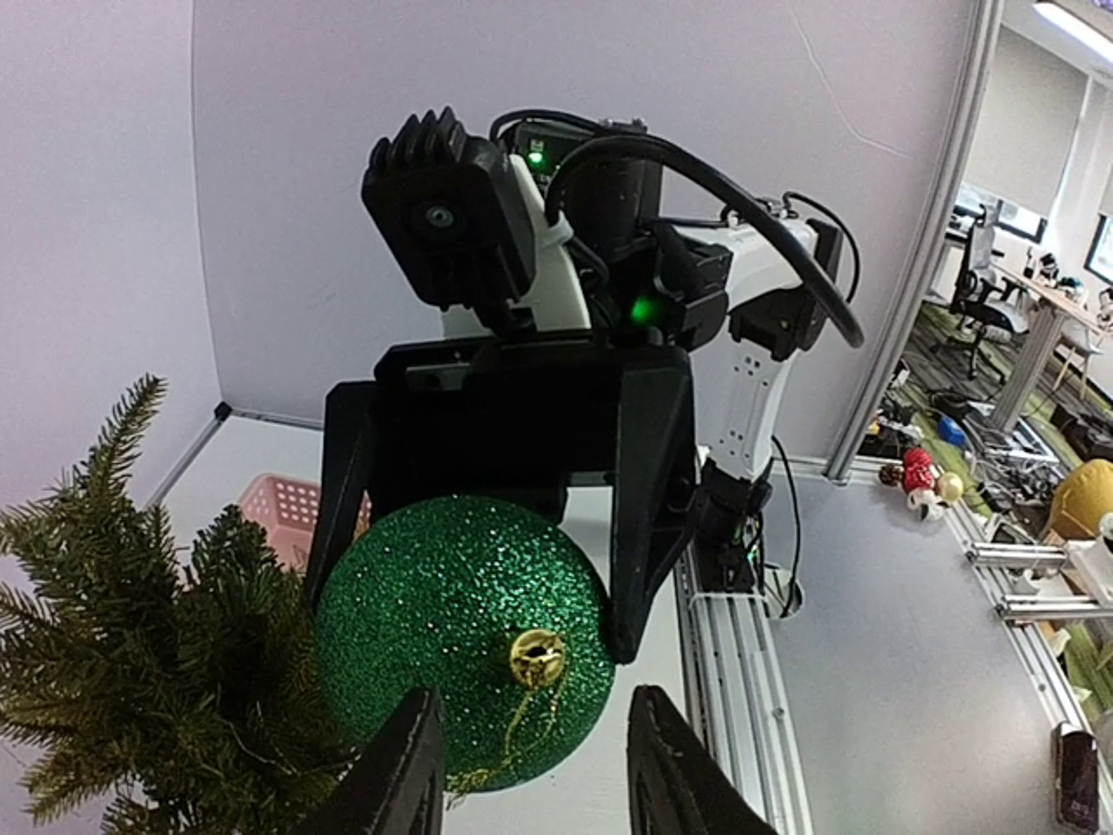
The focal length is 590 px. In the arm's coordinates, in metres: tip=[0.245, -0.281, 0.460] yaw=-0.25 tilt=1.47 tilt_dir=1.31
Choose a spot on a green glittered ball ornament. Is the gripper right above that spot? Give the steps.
Green glittered ball ornament: at (456, 628)
Spot straight below the gripper: (528, 764)
Offset right in the picture ~ -0.015 m
Offset up in the picture ~ 0.020 m
Picture right, in the arm's axes = (cos(yaw), sin(yaw)) = (cos(-0.25), sin(-0.25)) = (0.969, -0.247)
Picture up, in the arm's axes = (-sin(yaw), cos(yaw)) = (0.247, 0.969)
Move = offset right * picture right + offset up * picture up = -0.015 * (0.969, -0.247) + 0.020 * (0.247, 0.969) = (-0.010, 0.023) m
New position = tip + move = (0.245, -0.281) + (-0.010, 0.023) = (0.235, -0.258) m
Distance to move = sqrt((-0.010)**2 + 0.023**2) = 0.025 m
Lined up (within 0.02 m)? 0.025 >= 0.02, so no
